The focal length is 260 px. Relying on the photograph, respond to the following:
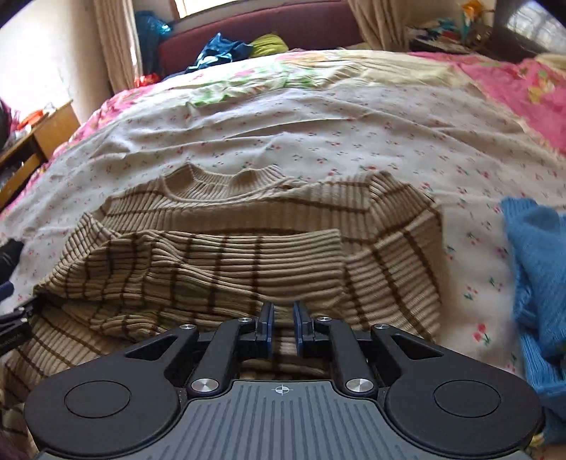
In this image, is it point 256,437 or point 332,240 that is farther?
point 332,240

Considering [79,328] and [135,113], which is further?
[135,113]

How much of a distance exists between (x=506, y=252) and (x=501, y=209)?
0.188ft

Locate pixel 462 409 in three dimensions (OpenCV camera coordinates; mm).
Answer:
(41, 38, 41)

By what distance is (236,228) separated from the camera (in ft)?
0.74

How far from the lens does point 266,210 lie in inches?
8.85

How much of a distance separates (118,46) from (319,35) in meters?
1.68

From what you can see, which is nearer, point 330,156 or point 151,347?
point 151,347

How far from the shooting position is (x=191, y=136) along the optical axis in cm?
40.2

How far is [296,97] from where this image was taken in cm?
42.8

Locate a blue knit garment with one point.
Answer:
(538, 269)

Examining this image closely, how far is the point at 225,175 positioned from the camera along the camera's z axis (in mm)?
301

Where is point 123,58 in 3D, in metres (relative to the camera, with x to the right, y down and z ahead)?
(-1.361, -1.587, 1.506)

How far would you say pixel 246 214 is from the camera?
22.6 centimetres

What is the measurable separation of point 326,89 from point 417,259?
45.7 centimetres

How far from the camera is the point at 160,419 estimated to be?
0.139ft

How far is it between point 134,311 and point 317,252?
15.6cm

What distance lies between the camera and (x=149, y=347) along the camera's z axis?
0.07m
